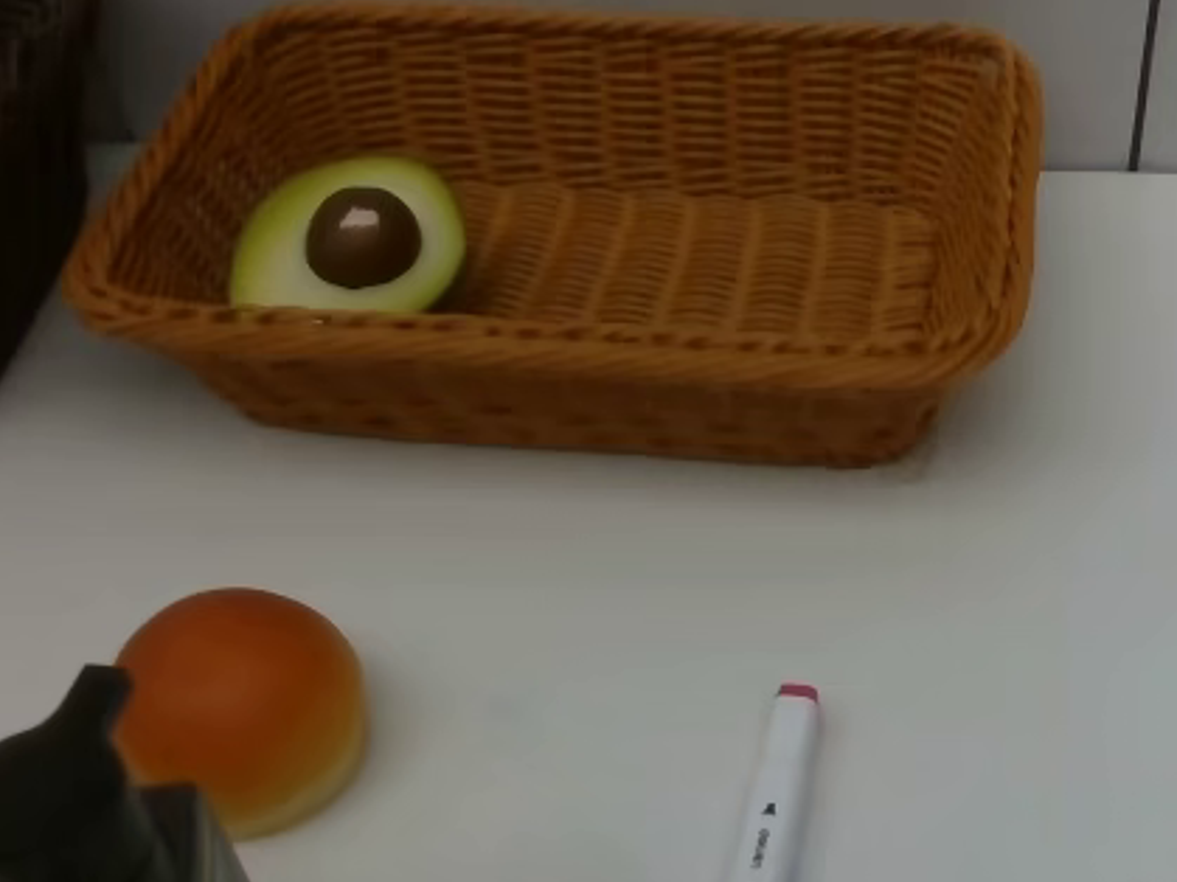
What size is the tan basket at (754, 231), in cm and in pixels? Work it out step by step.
Real span ≈ 29.4 cm
Edge pixels: (102, 213), (1028, 251)
Span in pixels = √((1028 - 102)² + (251 - 213)²) = 927 px
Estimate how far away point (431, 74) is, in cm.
63.9
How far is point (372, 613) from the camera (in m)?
0.518
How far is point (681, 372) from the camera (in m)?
0.494
